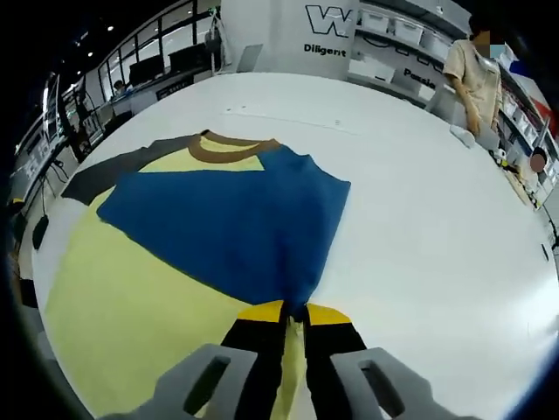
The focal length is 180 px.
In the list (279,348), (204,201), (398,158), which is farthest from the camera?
(398,158)

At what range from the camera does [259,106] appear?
34.6cm

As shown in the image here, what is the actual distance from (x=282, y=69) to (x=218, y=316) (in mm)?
2646

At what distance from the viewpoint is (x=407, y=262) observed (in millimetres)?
143

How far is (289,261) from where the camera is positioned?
134 mm

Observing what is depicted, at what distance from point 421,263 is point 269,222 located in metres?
0.150

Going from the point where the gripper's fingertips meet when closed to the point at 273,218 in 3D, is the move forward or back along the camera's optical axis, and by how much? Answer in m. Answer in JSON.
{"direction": "forward", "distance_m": 0.030}

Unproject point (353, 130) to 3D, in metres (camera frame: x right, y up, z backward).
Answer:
(0.114, 0.157, -0.289)

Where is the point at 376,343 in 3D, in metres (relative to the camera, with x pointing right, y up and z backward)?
(0.064, -0.092, -0.102)

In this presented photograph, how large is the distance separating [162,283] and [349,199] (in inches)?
7.69

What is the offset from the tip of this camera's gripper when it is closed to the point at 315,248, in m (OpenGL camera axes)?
(0.009, 0.033, -0.012)

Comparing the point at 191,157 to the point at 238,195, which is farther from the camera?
the point at 191,157

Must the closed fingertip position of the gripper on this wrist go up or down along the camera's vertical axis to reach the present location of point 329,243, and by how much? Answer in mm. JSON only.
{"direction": "up", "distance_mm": 35}

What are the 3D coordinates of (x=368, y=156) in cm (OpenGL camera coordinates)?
(11.5, 9.1, -24.1)

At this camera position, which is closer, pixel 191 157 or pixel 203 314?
pixel 203 314

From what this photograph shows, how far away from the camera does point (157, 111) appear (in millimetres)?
393

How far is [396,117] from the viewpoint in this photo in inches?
15.44

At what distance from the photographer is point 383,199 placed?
188mm

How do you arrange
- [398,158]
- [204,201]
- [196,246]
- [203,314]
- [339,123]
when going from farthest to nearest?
[339,123], [398,158], [204,201], [196,246], [203,314]

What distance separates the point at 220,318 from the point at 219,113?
375 millimetres

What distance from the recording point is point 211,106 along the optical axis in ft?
1.182

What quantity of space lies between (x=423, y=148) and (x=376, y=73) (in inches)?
69.76

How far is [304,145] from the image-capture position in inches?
9.57

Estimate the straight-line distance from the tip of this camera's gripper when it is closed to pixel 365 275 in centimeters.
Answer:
5.2

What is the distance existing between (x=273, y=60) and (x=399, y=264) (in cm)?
264.8

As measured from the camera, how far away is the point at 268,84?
500 millimetres

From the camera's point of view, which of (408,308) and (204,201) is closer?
(408,308)
